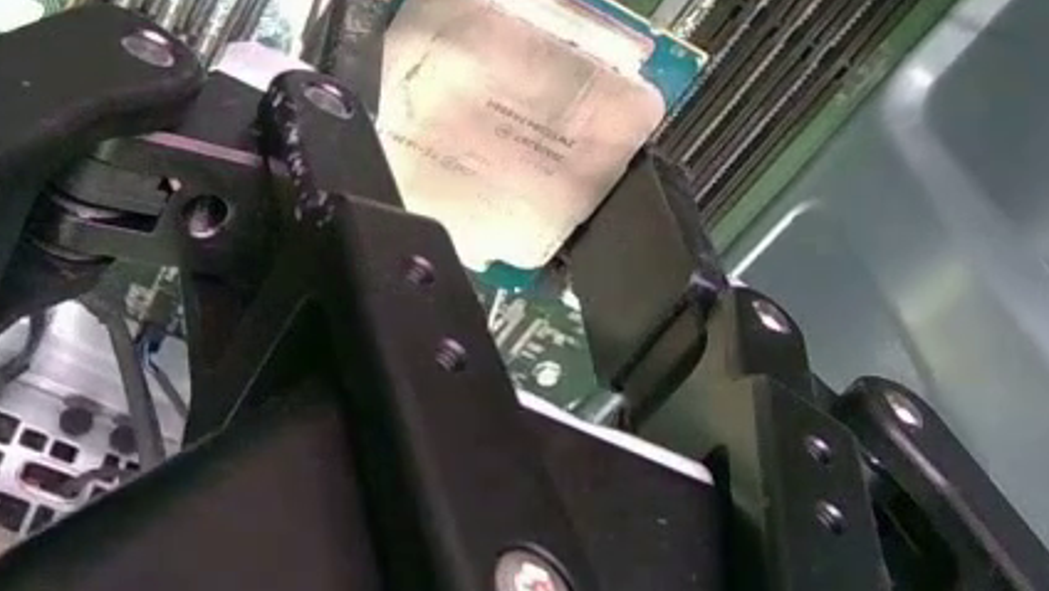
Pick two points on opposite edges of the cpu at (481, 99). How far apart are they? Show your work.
True span ≈ 4.3 cm
Edges: (385, 44), (619, 177)
Span in the image = √((619 - 385)² + (177 - 44)²) = 269 px
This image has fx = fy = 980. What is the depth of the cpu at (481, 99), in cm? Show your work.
Depth = focal length × true span / span in the image = 980 × 4.3 / 269 = 15.7 cm
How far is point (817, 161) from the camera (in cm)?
24.2
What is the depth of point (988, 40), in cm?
21.2
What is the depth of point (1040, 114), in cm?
19.0
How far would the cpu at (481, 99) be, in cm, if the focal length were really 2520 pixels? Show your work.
Depth = focal length × true span / span in the image = 2520 × 4.3 / 269 = 40.3 cm
